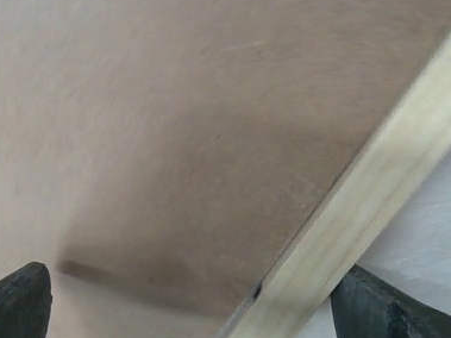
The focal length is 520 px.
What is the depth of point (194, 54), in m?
0.130
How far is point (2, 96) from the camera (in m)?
0.145
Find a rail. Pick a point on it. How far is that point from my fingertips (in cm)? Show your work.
Where the fingertips would meet: pixel (188, 272), depth ~ 15.0 cm
Rail: pixel (394, 152), depth ~ 12.7 cm
Forward = object depth - fingertip depth = 12.7 - 15.0 = -2.3 cm
Right of the fingertips ~ 5.1 cm
Down from the fingertips ~ -3.2 cm
Straight-line distance = sqrt(forward**2 + right**2 + down**2) = sqrt((-2.3)**2 + 5.1**2 + (-3.2)**2) = 6.4 cm
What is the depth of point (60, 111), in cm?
14.3
